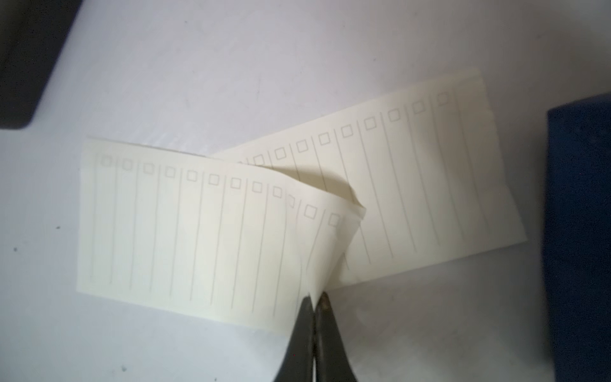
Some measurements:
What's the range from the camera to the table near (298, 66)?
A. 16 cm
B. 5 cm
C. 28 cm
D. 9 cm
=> D
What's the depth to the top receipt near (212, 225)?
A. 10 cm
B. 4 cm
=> A
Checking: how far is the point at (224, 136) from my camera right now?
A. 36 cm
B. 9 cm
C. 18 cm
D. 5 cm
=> B
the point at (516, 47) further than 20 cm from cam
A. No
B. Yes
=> A
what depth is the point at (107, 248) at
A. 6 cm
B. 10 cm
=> B
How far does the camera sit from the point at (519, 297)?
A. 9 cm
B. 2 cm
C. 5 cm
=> A
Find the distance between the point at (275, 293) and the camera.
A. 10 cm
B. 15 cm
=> A
